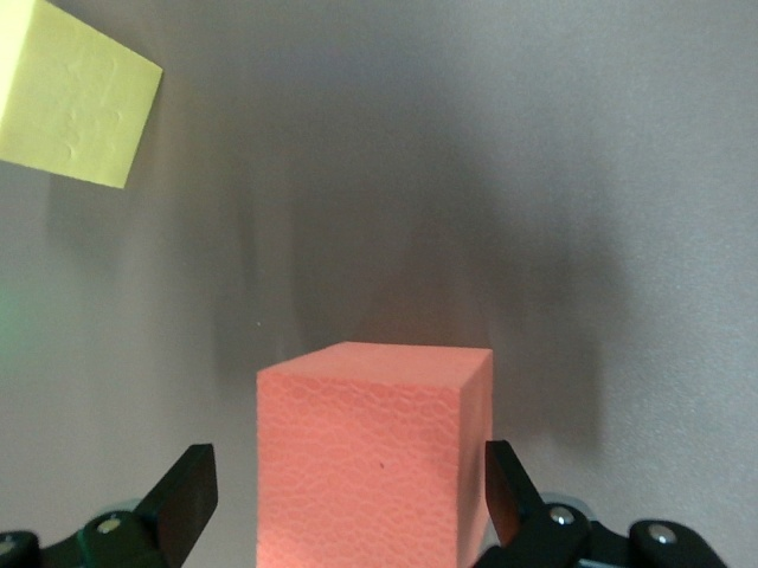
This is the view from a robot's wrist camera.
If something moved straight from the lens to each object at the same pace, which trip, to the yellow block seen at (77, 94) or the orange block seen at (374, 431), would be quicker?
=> the orange block
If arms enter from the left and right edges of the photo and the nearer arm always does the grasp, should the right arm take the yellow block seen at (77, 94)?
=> no
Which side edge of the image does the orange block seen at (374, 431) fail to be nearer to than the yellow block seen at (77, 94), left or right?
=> left
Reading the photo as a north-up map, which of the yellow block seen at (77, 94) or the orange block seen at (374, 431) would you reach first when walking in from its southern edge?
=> the orange block
